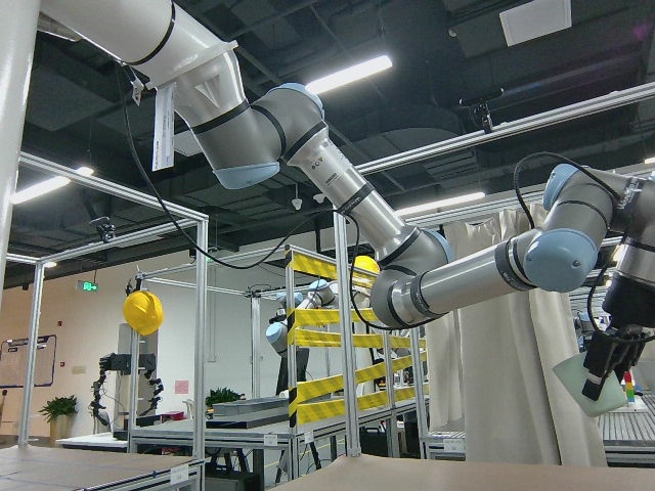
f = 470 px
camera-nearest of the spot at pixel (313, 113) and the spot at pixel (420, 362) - The spot at pixel (313, 113)
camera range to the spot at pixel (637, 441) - 1.6 m
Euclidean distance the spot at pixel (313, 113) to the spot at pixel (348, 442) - 1.0 m
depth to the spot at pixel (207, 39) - 0.8 m
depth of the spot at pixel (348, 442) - 1.5 m
